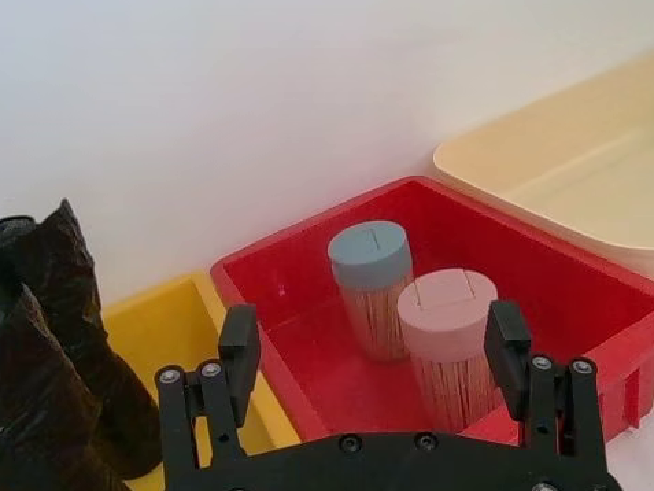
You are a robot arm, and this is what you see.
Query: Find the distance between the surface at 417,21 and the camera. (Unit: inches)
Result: 16.2
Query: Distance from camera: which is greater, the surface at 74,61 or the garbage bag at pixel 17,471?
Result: surface at 74,61
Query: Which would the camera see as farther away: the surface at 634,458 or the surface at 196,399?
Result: surface at 634,458
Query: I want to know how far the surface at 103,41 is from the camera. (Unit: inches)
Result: 13.4
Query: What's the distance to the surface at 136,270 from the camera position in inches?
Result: 15.6
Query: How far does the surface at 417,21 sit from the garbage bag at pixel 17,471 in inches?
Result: 14.8
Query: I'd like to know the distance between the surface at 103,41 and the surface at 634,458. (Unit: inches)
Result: 14.8
